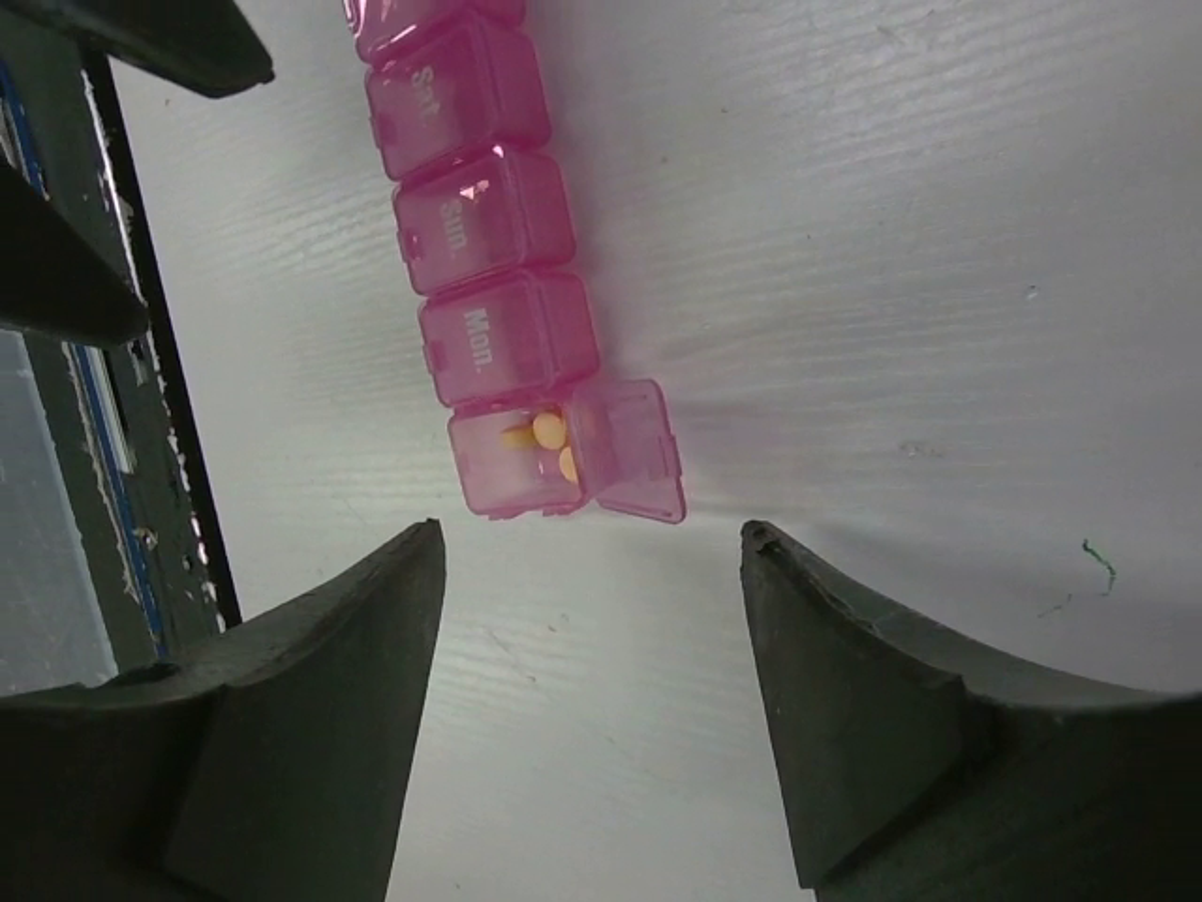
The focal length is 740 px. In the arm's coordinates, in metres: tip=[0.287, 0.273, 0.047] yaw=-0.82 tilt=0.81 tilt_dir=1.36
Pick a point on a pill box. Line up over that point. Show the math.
Pill box: at (624, 455)
Where the gripper would land: (670, 489)
Gap right in the picture ≈ -0.001 m
Gap up in the picture ≈ 0.013 m
Picture right, in the arm's axes = (cos(yaw), sin(yaw)) = (cos(-0.82), sin(-0.82)) = (0.682, -0.731)
Picture up, in the arm's axes = (-sin(yaw), cos(yaw)) = (0.731, 0.682)
Move = gap right × picture right + gap up × picture up = -0.001 × (0.682, -0.731) + 0.013 × (0.731, 0.682) = (0.009, 0.010) m
New position = tip + move = (0.287, 0.273) + (0.009, 0.010) = (0.296, 0.283) m
Length of the move = √(0.009² + 0.010²) = 0.013 m
Lined up to begin with (within 0.02 m)? 0.013 < 0.02, so yes
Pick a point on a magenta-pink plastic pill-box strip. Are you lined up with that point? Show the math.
Magenta-pink plastic pill-box strip: at (457, 102)
Where the gripper would land: (670, 489)
Gap right in the picture ≈ -0.045 m
Gap up in the picture ≈ 0.088 m
Picture right, in the arm's axes = (cos(yaw), sin(yaw)) = (cos(-0.82), sin(-0.82)) = (0.682, -0.731)
Picture up, in the arm's axes = (-sin(yaw), cos(yaw)) = (0.731, 0.682)
Move = gap right × picture right + gap up × picture up = -0.045 × (0.682, -0.731) + 0.088 × (0.731, 0.682) = (0.034, 0.093) m
New position = tip + move = (0.287, 0.273) + (0.034, 0.093) = (0.321, 0.366) m
Length of the move = √(0.034² + 0.093²) = 0.099 m
Lined up (within 0.02 m)? 0.099 ≥ 0.02, so no
